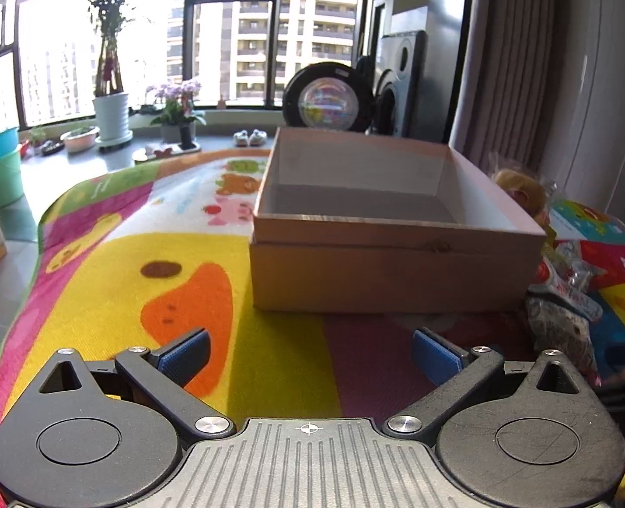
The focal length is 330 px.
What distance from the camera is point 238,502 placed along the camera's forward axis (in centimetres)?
4.2

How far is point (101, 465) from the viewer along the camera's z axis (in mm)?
43

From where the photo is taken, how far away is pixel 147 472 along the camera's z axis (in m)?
0.045

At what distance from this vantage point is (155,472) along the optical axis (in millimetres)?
46

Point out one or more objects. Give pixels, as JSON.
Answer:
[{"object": "colourful mat", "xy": [132, 241]}, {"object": "box", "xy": [395, 272]}]
